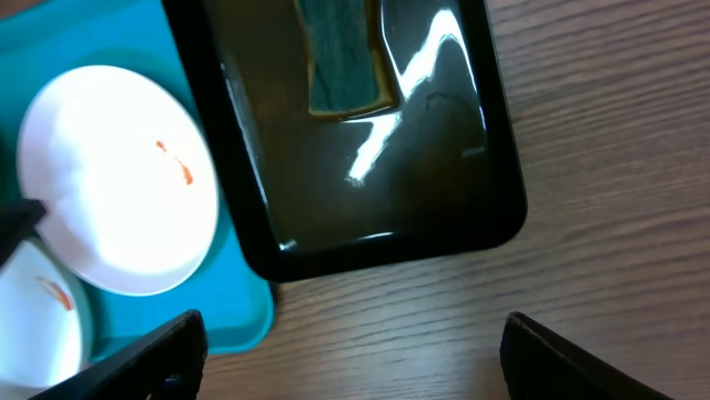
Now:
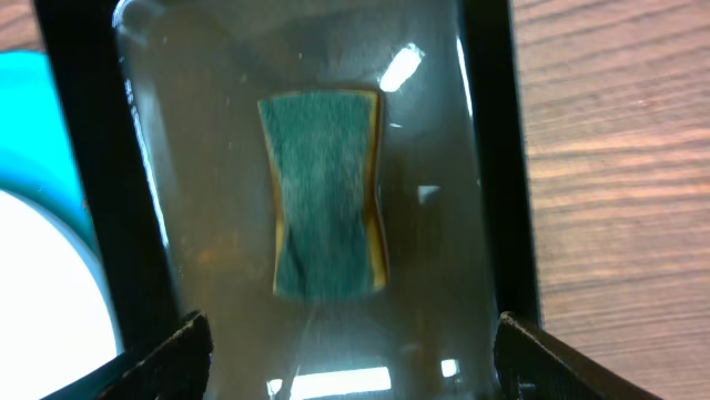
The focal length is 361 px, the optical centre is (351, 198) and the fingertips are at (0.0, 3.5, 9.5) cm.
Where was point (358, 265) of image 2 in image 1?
[365, 79]
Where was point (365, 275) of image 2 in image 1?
[371, 86]
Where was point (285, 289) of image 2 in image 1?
[317, 104]
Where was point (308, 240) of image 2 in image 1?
[328, 64]
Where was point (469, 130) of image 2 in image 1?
out of view
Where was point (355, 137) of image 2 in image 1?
out of view
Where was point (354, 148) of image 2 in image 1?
out of view
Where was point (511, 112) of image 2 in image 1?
out of view
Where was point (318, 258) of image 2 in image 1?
[336, 75]
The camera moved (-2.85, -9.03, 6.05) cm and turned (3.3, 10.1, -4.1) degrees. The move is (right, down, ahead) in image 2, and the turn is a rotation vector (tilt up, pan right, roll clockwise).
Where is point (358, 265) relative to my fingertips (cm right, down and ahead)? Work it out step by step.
Match in image 1: (365, 79)
Lens distortion: small
Without the rotation = (365, 79) rotated by (-3.3, -10.1, 4.1) degrees = (309, 100)
Disparity in y = 100 − 265 = -165 px
Pixels from centre = 100 − 198 = -98 px
Depth = (focal length × move down − pixels from centre × move ahead) ÷ disparity = (361 × (-9.03) − (-98) × 6.05) ÷ (-165) = (-3259.83 − (-592.9)) ÷ (-165) = -2666.93 ÷ (-165) = 16.2 cm
Right of the camera = (x − centre x) × depth ÷ focal length = (358 − 351) × 16.2 ÷ 361 = 0.3 cm
Down from the camera = (y − centre y) × depth ÷ focal length = (265 − 198) × 16.2 ÷ 361 = 3.0 cm
Offset = (right, down, depth) − fingertips = (0.3, 3.0, 16.2) − (0.0, 3.5, 9.5) = (0.3, -0.5, 6.7) cm
Between the fingers? no
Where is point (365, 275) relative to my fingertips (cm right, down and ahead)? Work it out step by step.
Match in image 1: (371, 86)
Lens distortion: small
Without the rotation = (371, 86) rotated by (-3.3, -10.1, 4.1) degrees = (315, 107)
Disparity in y = 107 − 275 = -168 px
Pixels from centre = 107 − 198 = -91 px
Depth = (focal length × move down − pixels from centre × move ahead) ÷ disparity = (361 × (-9.03) − (-91) × 6.05) ÷ (-168) = (-3259.83 − (-550.55)) ÷ (-168) = -2709.28 ÷ (-168) = 16.1 cm
Right of the camera = (x − centre x) × depth ÷ focal length = (365 − 351) × 16.1 ÷ 361 = 0.6 cm
Down from the camera = (y − centre y) × depth ÷ focal length = (275 − 198) × 16.1 ÷ 361 = 3.4 cm
Offset = (right, down, depth) − fingertips = (0.6, 3.4, 16.1) − (0.0, 3.5, 9.5) = (0.6, -0.1, 6.6) cm
Between the fingers? no
